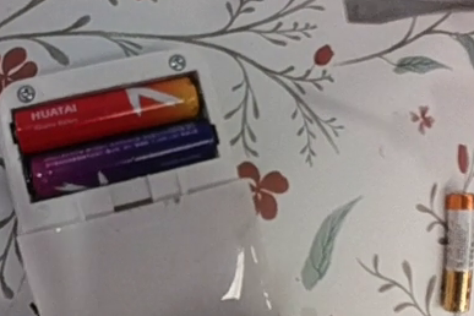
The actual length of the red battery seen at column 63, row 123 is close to 43 mm.
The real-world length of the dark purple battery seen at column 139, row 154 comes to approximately 43 mm.
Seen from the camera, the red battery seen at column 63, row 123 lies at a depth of 90 mm.
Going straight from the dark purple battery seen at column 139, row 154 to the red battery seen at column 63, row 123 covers 18 mm.
